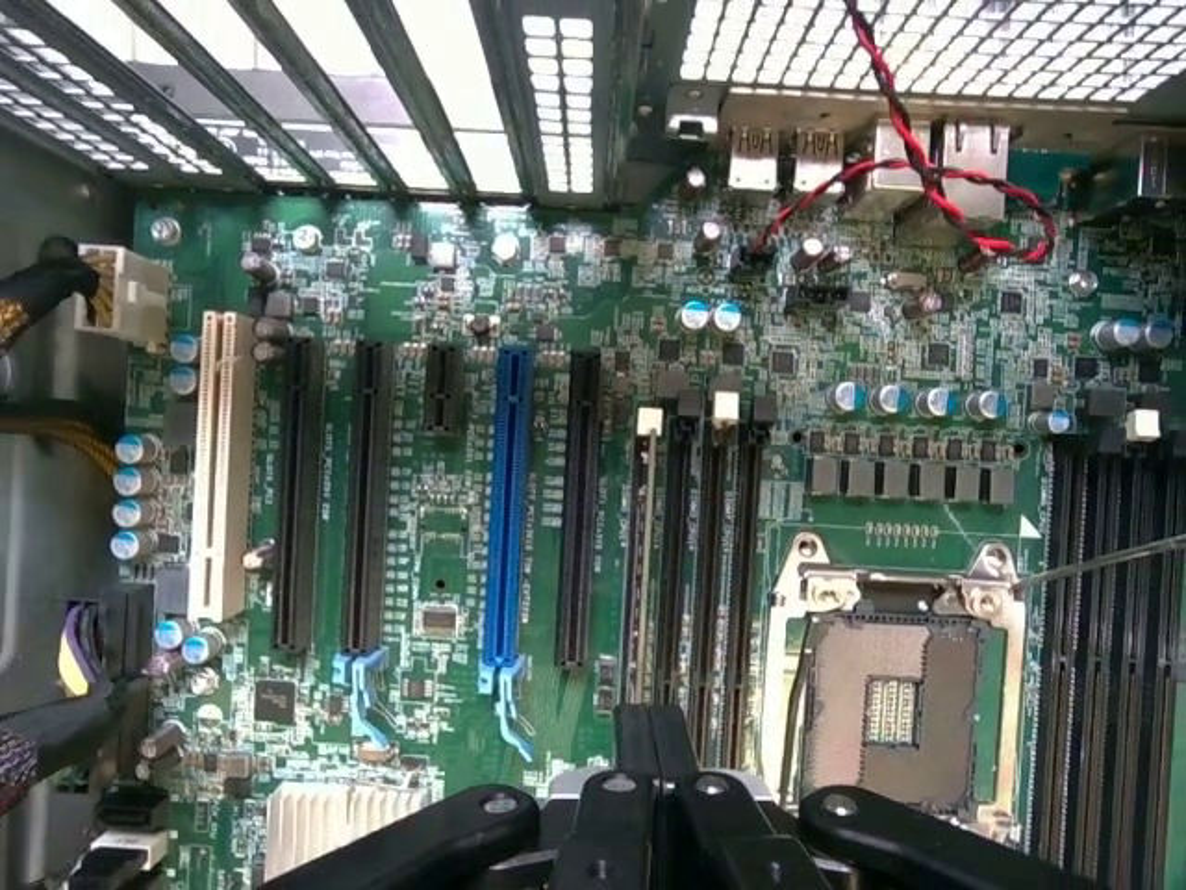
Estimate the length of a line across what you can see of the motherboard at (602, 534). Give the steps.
Physical size ~ 27.3 cm
Endpoints: (113, 542), (1049, 528)
Apparent size = sqrt((1049 - 113)**2 + (542 - 528)**2) = 936 px
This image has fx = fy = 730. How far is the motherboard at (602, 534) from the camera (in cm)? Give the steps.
Depth = focal length * physical size / apparent size = 730 * 27.3 / 936 = 21.3 cm
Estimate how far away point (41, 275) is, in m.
0.158
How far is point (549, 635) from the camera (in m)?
0.217
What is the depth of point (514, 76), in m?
0.139
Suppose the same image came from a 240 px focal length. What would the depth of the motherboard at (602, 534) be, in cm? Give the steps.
Depth = focal length * physical size / apparent size = 240 * 27.3 / 936 = 7.0 cm
